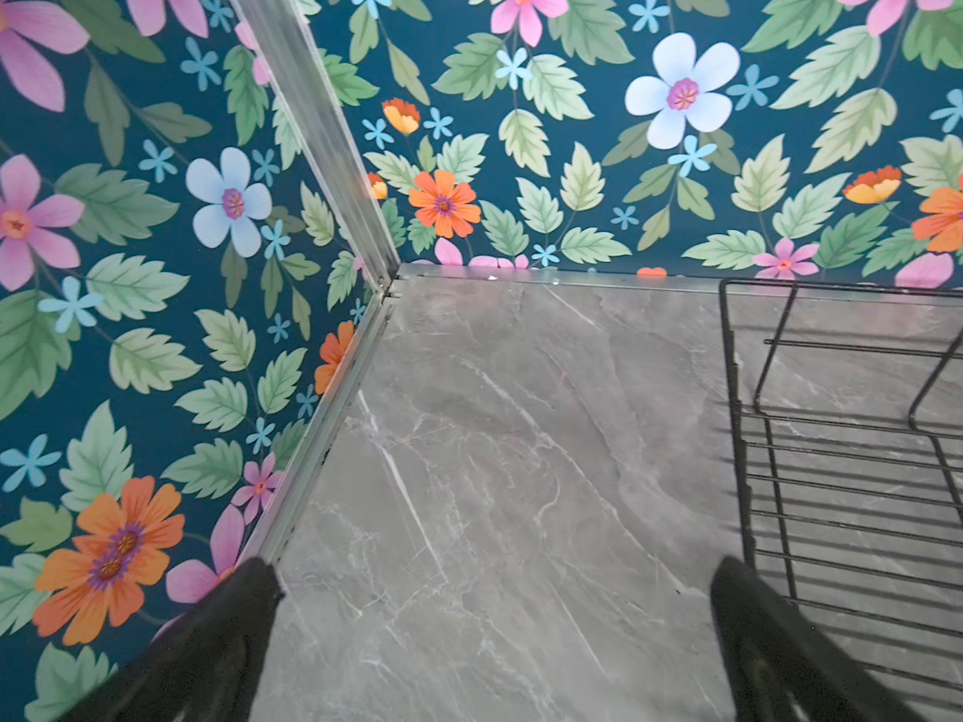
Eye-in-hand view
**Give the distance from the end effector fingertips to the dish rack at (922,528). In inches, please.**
My estimate: 14.9 inches.

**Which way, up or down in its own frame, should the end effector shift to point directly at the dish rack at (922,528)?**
Move the gripper down.

